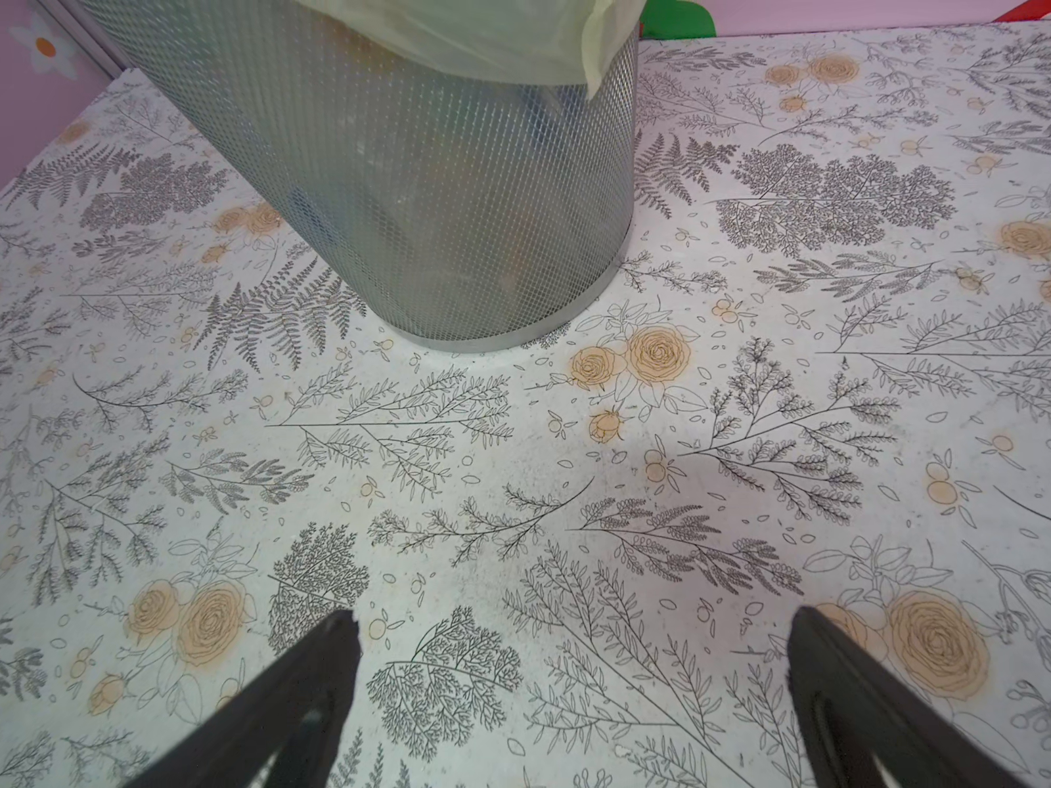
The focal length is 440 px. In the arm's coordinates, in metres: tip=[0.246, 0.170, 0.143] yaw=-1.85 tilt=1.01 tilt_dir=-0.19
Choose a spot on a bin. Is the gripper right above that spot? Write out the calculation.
Bin: pixel (461, 205)
Spot straight below the gripper: (612, 653)
Gap right in the image ≈ -0.046 m
Gap up in the image ≈ 0.151 m
Image right, in the arm's axes = (cos(yaw), sin(yaw)) = (cos(-1.85), sin(-1.85)) = (-0.276, -0.961)
Image up, in the arm's axes = (-sin(yaw), cos(yaw)) = (0.961, -0.276)
Move = gap right × image right + gap up × image up = -0.046 × (-0.276, -0.961) + 0.151 × (0.961, -0.276) = (0.158, 0.003) m
New position = tip + move = (0.246, 0.170) + (0.158, 0.003) = (0.404, 0.173) m
Distance to move = √(0.158² + 0.003²) = 0.158 m
Lined up (within 0.02 m)? 0.158 ≥ 0.02, so no
